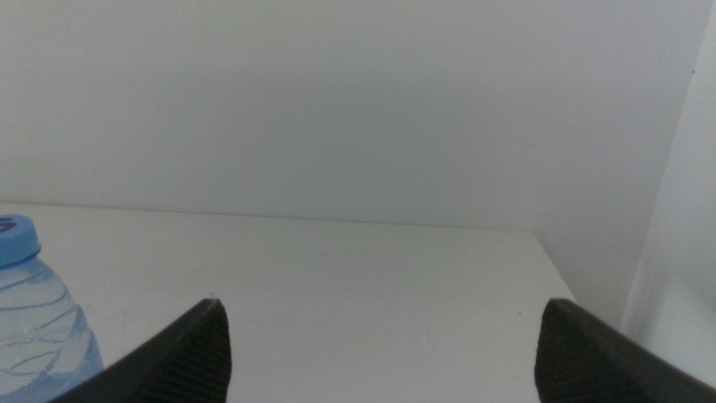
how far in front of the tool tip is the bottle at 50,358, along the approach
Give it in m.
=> 0.090 m
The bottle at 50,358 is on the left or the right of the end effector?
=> left
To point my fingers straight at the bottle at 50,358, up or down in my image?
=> down
